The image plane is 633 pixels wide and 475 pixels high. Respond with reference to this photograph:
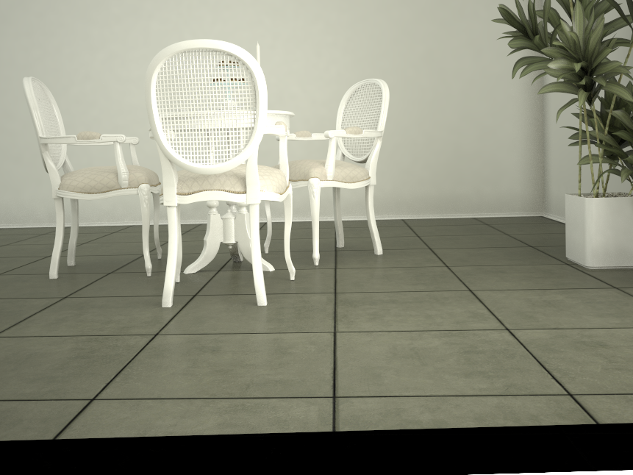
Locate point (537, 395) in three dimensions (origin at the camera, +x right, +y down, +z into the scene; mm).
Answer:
(544, 389, 1657)

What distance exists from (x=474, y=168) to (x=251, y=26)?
234 centimetres

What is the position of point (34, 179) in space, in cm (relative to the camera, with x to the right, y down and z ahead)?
(-257, -53, 585)

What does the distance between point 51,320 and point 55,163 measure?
1.30m

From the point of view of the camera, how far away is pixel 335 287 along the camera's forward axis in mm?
2972

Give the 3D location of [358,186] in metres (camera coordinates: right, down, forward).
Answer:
(0.24, -0.29, 3.68)

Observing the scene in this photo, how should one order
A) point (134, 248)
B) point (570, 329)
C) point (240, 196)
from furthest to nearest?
point (134, 248)
point (240, 196)
point (570, 329)

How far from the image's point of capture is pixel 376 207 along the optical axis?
228 inches

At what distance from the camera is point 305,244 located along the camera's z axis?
14.3 feet

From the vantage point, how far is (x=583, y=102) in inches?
118

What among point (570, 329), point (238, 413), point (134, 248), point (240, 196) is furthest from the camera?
point (134, 248)

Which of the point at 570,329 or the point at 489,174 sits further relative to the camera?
the point at 489,174

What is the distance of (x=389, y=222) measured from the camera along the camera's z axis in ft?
18.2

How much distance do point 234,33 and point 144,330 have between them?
3912 millimetres

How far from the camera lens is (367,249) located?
407 centimetres

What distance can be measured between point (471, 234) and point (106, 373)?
328 cm

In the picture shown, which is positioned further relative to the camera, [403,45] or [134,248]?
[403,45]

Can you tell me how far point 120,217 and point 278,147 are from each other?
61.8 inches

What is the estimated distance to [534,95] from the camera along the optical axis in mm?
5613

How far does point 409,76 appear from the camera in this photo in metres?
5.62

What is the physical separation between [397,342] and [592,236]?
5.25 ft

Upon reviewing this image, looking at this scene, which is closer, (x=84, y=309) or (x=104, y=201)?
(x=84, y=309)

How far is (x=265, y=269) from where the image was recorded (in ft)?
11.2
